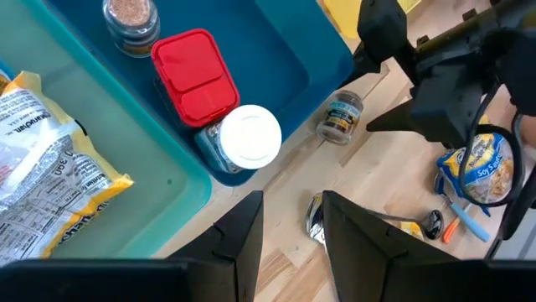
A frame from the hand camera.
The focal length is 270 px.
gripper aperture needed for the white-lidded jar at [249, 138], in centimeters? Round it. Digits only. 4
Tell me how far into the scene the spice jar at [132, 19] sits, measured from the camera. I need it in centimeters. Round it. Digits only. 20
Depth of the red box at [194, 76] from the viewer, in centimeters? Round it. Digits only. 19
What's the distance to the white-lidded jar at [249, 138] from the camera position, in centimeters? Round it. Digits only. 18
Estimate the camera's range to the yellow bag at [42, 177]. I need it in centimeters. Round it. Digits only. 18
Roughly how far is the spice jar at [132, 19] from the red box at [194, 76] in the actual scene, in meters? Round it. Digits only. 0.07
